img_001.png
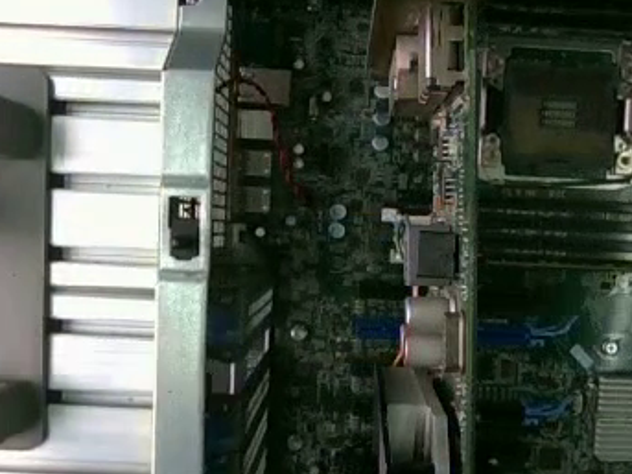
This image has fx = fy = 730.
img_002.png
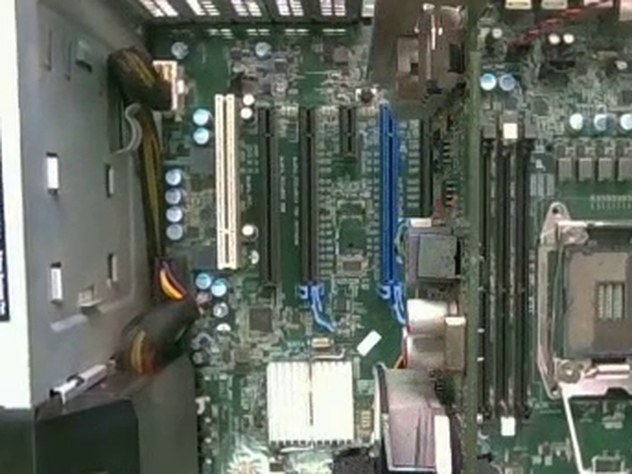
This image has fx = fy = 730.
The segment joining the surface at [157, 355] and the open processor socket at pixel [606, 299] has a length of 22.7cm.
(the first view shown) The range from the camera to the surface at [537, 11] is 37.0cm.
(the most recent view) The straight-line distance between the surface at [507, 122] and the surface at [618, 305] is 11.2cm.
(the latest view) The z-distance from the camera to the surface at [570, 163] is 36.4cm.
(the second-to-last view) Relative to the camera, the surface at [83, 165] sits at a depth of 40.7cm.
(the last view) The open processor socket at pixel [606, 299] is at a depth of 36.8cm.
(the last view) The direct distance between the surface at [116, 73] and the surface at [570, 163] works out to 22.1cm.
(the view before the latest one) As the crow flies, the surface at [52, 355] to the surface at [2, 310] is 3.5cm.
